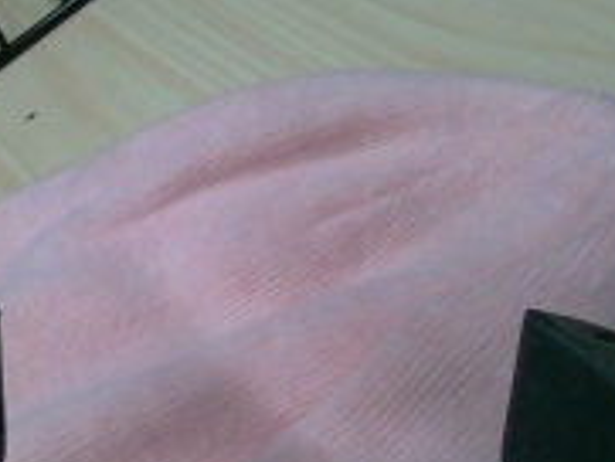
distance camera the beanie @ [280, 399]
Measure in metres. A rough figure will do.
0.15 metres

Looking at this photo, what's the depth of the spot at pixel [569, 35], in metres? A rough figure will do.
0.24 metres

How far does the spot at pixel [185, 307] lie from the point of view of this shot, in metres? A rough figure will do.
0.17 metres

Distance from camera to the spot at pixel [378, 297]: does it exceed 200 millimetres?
no

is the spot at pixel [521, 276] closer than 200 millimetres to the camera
yes

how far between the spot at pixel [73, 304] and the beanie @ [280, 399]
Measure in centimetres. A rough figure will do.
6 centimetres

